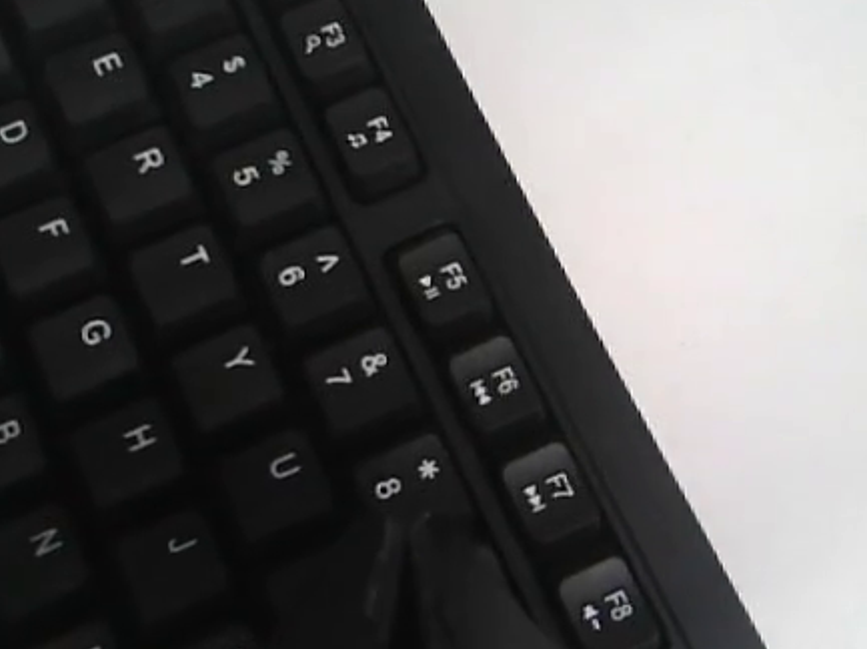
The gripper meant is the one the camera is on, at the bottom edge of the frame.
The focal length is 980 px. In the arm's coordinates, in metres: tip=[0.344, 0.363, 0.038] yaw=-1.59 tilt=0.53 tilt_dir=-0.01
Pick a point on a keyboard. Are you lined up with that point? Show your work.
Keyboard: at (53, 225)
Spot straight below the gripper: (397, 621)
Gap right in the image ~ -0.058 m
Gap up in the image ~ 0.063 m
Image right, in the arm's axes = (cos(yaw), sin(yaw)) = (cos(-1.59), sin(-1.59)) = (-0.019, -1.000)
Image up, in the arm's axes = (-sin(yaw), cos(yaw)) = (1.000, -0.019)
Move = gap right * image right + gap up * image up = -0.058 * (-0.019, -1.000) + 0.063 * (1.000, -0.019) = (0.064, 0.057) m
New position = tip + move = (0.344, 0.363) + (0.064, 0.057) = (0.408, 0.420) m
Distance to move = sqrt(0.064**2 + 0.057**2) = 0.086 m
Lined up (within 0.02 m)? 0.086 >= 0.02, so no
